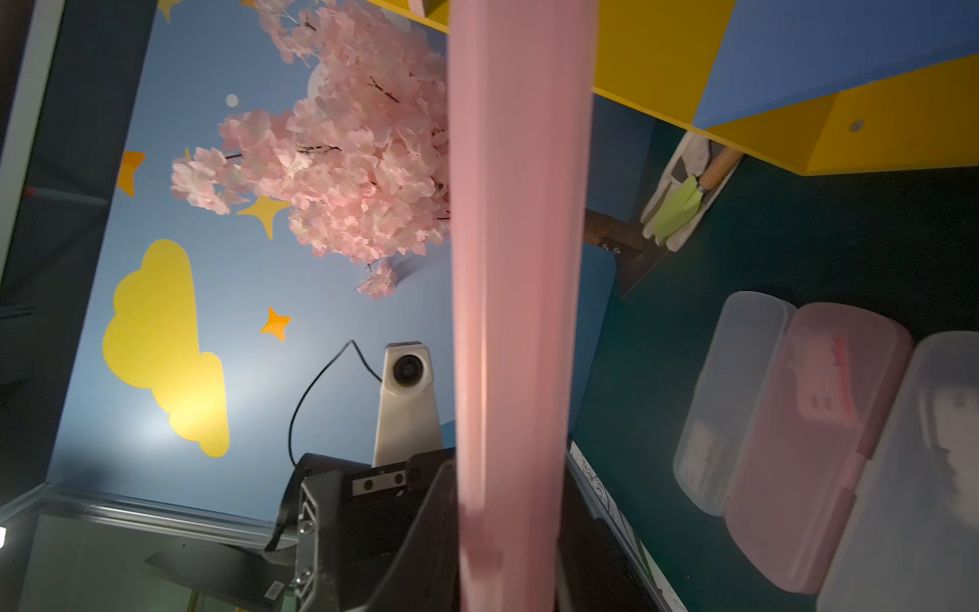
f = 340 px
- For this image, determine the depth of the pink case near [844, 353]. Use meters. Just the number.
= 0.268
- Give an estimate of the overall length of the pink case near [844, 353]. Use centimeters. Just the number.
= 21.5
